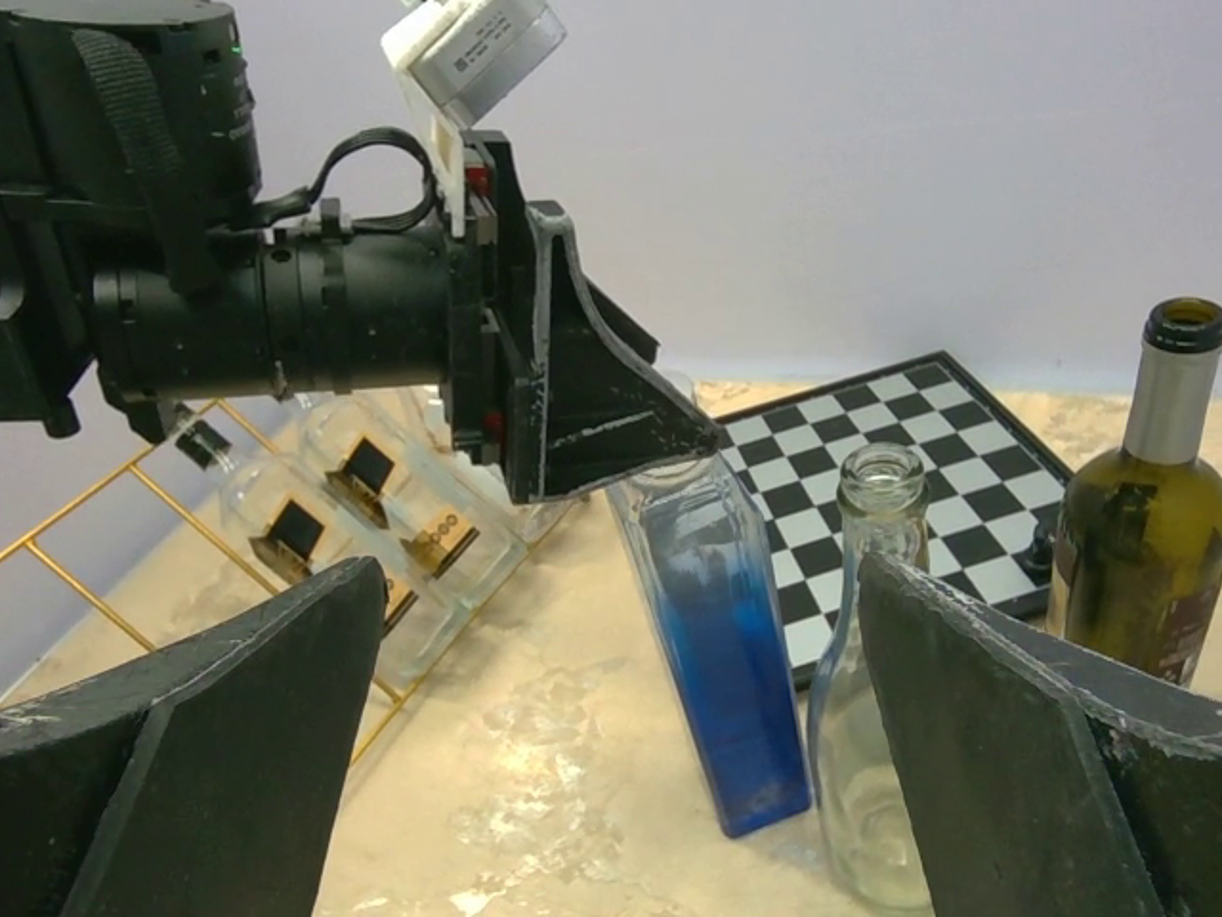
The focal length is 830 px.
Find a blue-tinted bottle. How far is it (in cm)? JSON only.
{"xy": [688, 516], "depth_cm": 34.8}
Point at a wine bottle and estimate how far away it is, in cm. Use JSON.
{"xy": [1150, 507], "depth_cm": 37.1}
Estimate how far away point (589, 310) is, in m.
0.264
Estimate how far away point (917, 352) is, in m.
0.817
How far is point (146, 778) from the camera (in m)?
0.078
